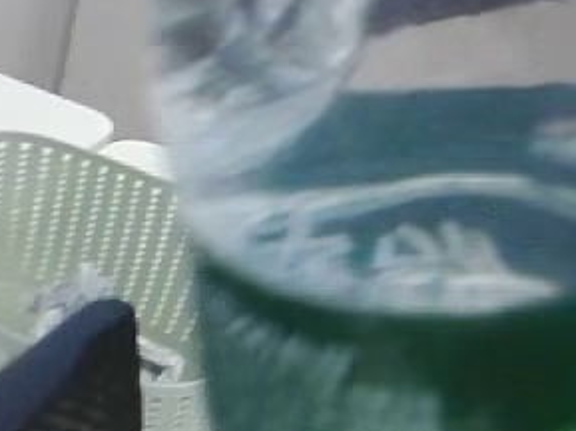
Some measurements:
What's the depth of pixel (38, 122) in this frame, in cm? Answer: 84.7 cm
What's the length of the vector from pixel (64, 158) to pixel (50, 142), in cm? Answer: 1.3 cm
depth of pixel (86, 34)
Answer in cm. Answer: 192.0 cm
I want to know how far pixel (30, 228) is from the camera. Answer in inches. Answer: 24.5 in
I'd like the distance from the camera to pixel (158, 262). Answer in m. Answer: 0.615 m
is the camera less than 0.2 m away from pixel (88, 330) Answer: yes
